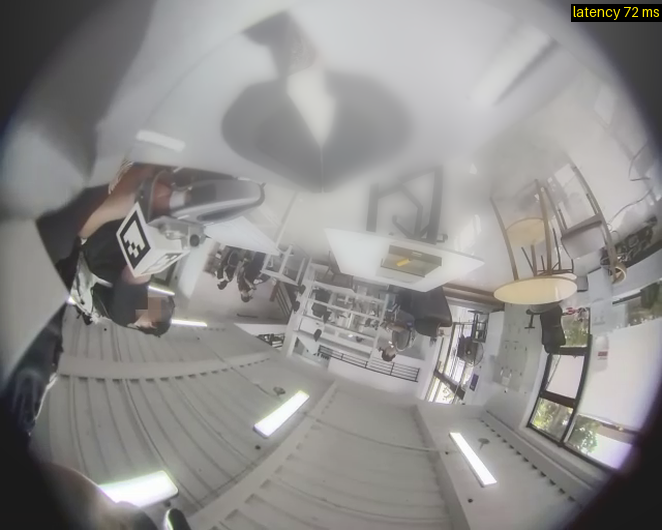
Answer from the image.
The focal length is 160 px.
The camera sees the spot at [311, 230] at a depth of 2.43 metres.
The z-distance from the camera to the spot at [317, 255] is 3.56 metres.
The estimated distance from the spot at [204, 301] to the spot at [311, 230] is 5.13 metres.
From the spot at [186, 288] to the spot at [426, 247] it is 6.87 metres.
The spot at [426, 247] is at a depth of 0.55 metres.
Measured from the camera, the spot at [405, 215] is 1.40 metres away.
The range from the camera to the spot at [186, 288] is 4.51 metres.
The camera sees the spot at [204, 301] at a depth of 4.69 metres.
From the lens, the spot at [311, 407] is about 2.20 metres away.
